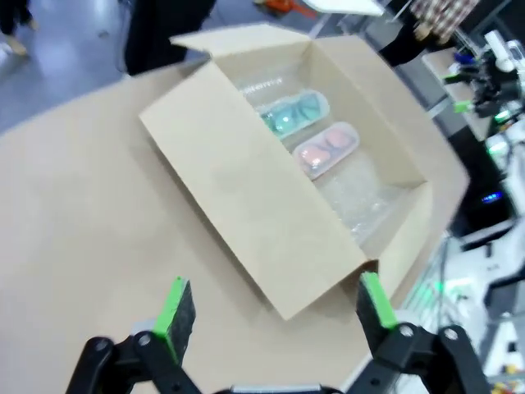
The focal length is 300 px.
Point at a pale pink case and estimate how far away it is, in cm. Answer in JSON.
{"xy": [328, 148], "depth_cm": 52.1}
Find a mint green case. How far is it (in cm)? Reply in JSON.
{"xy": [295, 112], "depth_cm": 50.5}
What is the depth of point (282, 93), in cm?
53.4
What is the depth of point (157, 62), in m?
1.113
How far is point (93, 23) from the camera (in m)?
1.514
